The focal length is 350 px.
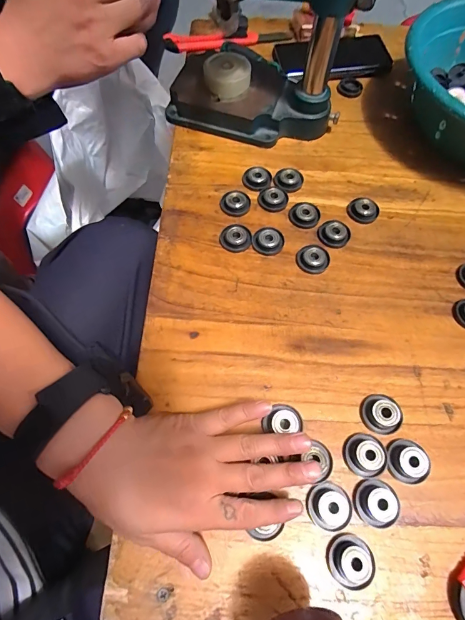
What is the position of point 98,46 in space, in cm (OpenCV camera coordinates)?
(-12.2, -24.0, 32.0)

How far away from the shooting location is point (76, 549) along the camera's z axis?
1.179ft

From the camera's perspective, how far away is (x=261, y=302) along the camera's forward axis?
34.2 cm

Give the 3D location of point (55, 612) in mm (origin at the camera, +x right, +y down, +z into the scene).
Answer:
(-148, 254, 295)

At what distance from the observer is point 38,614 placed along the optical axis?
28.1cm

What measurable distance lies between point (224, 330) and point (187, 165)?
8.32 inches

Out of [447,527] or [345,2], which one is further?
[345,2]

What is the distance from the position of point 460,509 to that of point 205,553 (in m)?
0.200

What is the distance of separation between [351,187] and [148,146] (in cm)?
41.8

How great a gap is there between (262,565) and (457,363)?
0.240 m

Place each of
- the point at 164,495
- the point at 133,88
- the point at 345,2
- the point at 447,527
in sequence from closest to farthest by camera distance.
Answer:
the point at 164,495 < the point at 447,527 < the point at 345,2 < the point at 133,88

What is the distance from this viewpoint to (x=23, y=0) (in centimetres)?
30.2

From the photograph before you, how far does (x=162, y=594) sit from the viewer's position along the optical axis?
0.816ft

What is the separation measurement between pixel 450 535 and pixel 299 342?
0.610 ft

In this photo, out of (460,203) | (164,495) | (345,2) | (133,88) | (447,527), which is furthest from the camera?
(133,88)

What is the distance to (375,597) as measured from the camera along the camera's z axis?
0.250 m

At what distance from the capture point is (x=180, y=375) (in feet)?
1.019

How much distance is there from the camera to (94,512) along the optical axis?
0.220 m

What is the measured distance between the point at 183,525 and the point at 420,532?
0.183 m

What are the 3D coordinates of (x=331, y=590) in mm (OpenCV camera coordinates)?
(71, 201, 253)

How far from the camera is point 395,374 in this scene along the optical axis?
0.318 metres

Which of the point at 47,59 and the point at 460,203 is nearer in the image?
the point at 47,59

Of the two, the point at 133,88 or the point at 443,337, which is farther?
the point at 133,88
